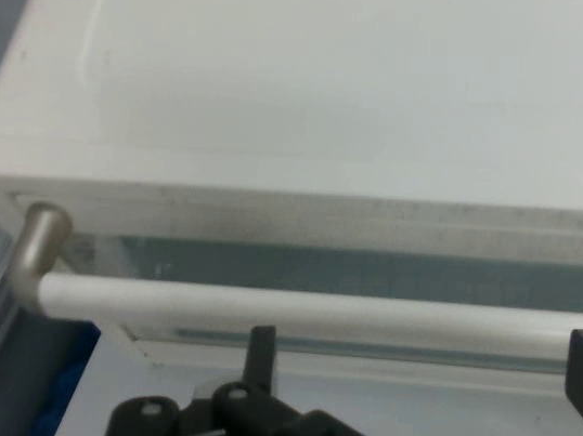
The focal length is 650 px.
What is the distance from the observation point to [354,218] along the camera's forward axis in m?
0.300

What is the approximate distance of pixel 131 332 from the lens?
19.67 inches

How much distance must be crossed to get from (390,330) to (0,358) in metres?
0.581

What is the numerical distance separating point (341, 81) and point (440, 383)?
318 millimetres

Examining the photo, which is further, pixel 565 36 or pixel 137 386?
pixel 137 386

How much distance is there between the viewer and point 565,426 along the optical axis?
521mm

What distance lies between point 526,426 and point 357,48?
1.165ft

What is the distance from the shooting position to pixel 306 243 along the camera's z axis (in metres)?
0.323

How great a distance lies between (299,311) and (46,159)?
0.137 meters

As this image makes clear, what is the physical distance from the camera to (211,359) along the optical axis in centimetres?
53.5

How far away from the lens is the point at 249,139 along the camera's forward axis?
1.006ft

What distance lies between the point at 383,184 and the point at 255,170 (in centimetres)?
5.8

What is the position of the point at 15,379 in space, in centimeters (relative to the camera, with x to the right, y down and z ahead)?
(-31.4, 18.4, 76.0)

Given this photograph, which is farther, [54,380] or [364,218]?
[54,380]

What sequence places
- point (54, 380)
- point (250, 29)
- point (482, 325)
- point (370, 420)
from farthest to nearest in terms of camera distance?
point (54, 380)
point (370, 420)
point (250, 29)
point (482, 325)

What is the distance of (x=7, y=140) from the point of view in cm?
31.5

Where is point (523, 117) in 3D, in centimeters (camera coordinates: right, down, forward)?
(10.7, -4.6, 30.2)

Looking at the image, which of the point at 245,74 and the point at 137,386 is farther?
the point at 137,386

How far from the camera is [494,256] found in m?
0.312

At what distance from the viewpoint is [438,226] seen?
298 millimetres

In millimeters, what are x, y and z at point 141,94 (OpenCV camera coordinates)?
(-73, -60, 324)

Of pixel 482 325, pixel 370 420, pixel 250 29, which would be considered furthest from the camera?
pixel 370 420

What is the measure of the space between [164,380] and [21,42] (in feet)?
1.053
